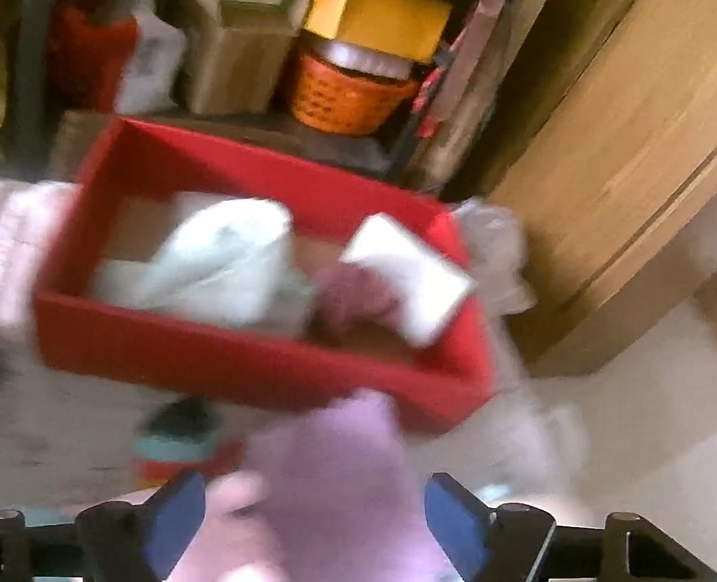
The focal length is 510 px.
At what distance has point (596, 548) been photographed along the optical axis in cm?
8.1

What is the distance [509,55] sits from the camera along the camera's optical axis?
0.689 metres

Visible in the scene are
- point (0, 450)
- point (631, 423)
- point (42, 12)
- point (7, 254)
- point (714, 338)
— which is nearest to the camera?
point (0, 450)

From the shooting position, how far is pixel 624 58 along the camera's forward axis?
68.7cm

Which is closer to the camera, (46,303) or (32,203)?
(46,303)

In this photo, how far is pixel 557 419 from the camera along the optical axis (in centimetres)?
87.4

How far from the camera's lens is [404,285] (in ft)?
1.225

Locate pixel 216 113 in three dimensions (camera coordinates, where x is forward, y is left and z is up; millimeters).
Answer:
(742, 215, 284)

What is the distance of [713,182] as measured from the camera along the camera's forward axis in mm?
569

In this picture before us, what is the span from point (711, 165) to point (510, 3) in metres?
0.353

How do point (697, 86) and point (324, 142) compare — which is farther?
point (324, 142)

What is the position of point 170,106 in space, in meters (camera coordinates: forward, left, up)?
(0.711, 0.280, 0.293)

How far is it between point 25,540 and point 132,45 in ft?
2.214

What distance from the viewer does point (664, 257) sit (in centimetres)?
66.8

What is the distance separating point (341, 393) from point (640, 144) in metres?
0.653

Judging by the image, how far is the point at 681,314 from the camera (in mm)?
1525

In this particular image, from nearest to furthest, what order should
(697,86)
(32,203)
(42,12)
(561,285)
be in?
1. (32,203)
2. (42,12)
3. (697,86)
4. (561,285)

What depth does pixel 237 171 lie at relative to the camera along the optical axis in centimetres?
39.0

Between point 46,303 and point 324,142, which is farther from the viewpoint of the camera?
point 324,142

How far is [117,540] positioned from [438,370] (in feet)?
1.013

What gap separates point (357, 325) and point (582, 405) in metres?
0.753

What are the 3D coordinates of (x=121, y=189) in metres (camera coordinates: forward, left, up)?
(0.368, 0.184, 0.086)

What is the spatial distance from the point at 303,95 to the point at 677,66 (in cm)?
60.4
